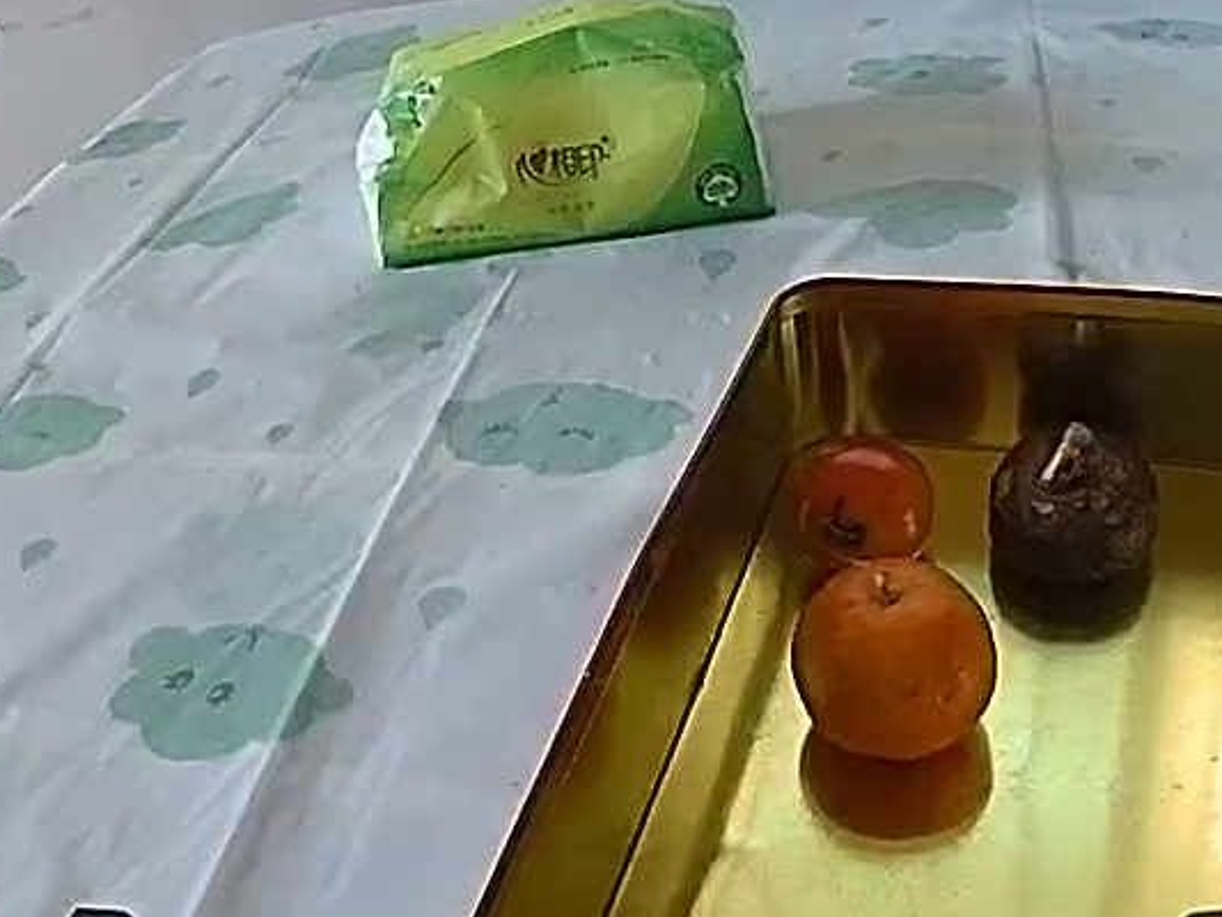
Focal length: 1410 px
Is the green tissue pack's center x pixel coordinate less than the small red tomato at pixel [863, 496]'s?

yes

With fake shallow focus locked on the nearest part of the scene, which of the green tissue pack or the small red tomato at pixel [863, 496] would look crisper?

the small red tomato

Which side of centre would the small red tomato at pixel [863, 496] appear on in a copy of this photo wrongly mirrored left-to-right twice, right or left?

right

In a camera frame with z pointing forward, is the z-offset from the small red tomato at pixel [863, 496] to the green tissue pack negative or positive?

positive

